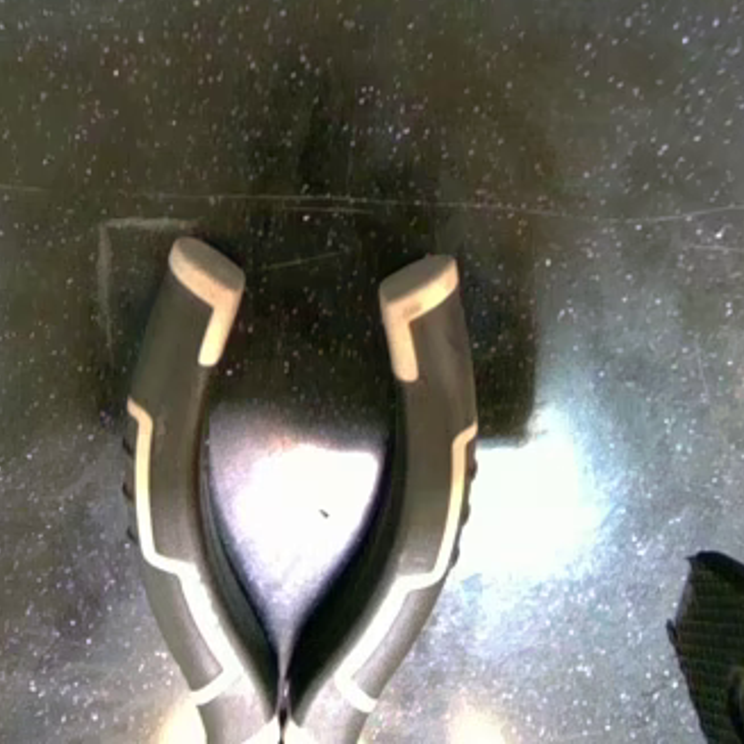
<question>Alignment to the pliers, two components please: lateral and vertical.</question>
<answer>Right 0.000 m and down 0.040 m.</answer>
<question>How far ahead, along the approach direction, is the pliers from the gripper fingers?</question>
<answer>0.016 m.</answer>
